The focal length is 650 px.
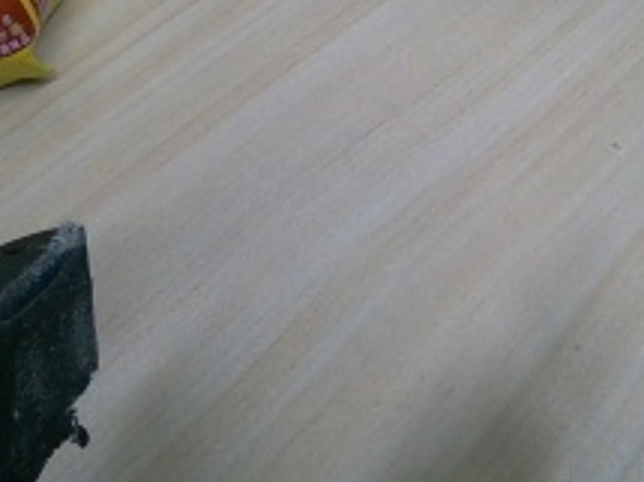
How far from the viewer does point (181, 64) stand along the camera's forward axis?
15.2cm

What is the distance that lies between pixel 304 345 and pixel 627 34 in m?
0.12

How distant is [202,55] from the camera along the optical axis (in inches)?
6.04

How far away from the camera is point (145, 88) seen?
14.8 cm

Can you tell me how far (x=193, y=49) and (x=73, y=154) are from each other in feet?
0.13

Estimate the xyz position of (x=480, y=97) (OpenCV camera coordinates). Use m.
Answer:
(0.038, -0.034, 0.152)

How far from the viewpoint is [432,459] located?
0.11 metres

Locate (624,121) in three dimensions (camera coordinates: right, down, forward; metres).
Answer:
(0.072, -0.028, 0.152)

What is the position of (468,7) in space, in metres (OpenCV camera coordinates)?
(0.038, -0.061, 0.166)

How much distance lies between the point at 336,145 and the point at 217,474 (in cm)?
7.2

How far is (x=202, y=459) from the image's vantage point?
11.2 cm

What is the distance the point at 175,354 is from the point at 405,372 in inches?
1.67

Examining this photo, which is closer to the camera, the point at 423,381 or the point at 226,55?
the point at 423,381

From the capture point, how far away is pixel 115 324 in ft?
0.40

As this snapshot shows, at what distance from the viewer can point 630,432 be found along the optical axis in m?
0.12

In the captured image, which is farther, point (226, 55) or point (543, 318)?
point (226, 55)

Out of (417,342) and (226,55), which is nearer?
(417,342)

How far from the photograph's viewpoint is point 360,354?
122mm

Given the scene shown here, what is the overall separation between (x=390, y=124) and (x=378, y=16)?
3.4 centimetres

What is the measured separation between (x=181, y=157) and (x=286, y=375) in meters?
0.05

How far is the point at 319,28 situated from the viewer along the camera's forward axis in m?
0.16
